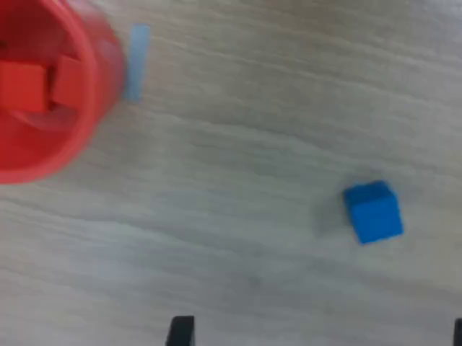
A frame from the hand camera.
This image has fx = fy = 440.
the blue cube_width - 1 in.
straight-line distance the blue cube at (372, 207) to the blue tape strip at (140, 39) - 6 in.
